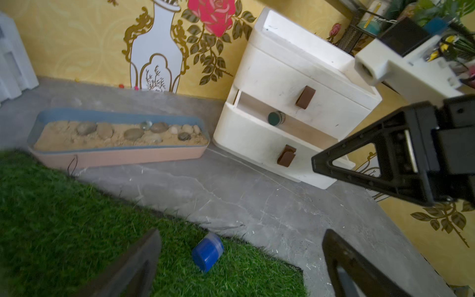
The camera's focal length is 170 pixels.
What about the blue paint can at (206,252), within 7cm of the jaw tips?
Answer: No
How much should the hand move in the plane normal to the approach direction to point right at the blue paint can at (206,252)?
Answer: 4.3cm to the left, 13.3cm down
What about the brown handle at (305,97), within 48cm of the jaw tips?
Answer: Yes
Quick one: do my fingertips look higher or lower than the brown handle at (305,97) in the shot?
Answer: Lower
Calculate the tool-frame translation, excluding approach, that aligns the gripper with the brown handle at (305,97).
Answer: 12.4cm to the right, 2.2cm up
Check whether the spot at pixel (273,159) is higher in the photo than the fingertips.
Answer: Yes
